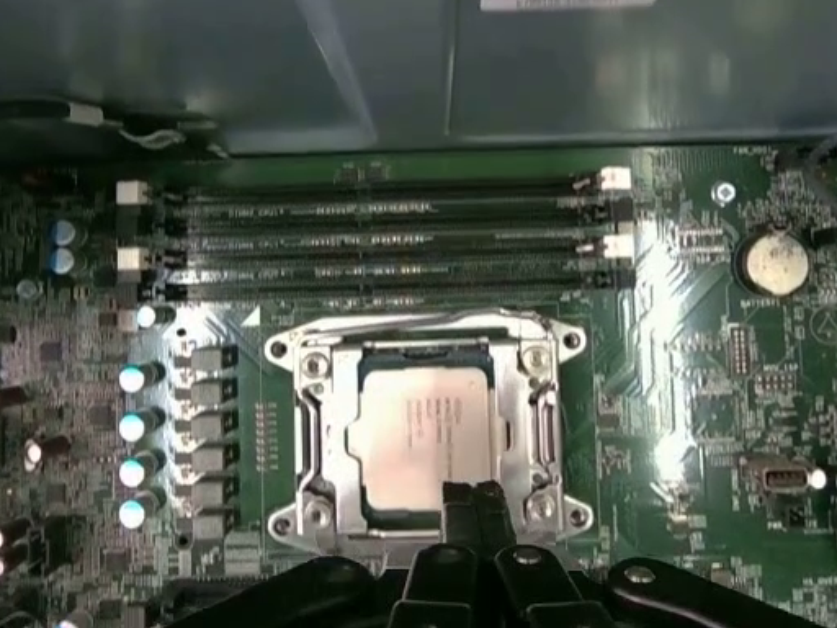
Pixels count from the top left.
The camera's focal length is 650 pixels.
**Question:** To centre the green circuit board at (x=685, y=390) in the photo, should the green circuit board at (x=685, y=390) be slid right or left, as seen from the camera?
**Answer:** left

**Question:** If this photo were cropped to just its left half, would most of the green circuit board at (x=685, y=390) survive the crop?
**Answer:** no

